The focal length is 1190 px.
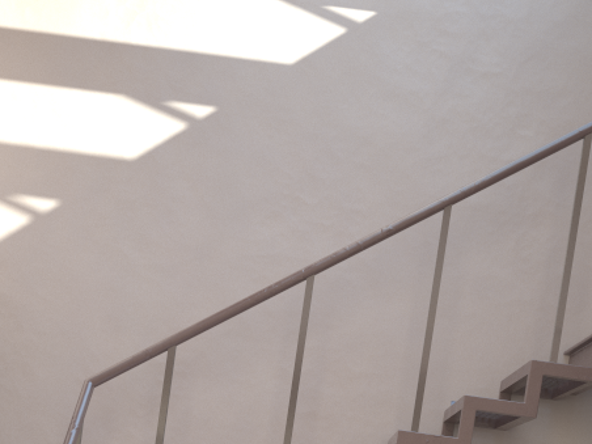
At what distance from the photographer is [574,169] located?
615 centimetres

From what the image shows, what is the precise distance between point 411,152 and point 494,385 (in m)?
1.22

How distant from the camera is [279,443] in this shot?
19.4 feet

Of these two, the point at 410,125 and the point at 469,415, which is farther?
the point at 410,125

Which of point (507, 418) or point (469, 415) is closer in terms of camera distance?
point (469, 415)

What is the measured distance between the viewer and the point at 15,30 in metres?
6.40

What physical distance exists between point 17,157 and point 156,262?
873 millimetres

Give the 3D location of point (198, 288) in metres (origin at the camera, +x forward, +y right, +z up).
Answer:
(6.08, -0.49, -0.33)

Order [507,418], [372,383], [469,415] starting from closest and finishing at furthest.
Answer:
[469,415]
[507,418]
[372,383]

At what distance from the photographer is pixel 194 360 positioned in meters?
6.00

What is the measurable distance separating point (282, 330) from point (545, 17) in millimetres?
1980

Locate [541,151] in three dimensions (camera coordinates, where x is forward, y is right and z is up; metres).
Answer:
(5.23, 1.02, 0.27)

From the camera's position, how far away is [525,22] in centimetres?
632

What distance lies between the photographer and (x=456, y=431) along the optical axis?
19.3 ft

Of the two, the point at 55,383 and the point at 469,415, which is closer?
the point at 469,415

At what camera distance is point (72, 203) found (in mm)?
6200

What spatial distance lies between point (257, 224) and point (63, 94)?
1166 mm

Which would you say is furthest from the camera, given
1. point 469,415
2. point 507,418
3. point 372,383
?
point 372,383

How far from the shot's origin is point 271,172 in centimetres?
620

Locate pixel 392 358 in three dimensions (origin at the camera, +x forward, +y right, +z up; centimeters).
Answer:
(598, 48, -66)

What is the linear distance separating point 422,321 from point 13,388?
2083 millimetres

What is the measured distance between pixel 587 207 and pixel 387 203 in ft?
3.22

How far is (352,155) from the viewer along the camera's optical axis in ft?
20.4
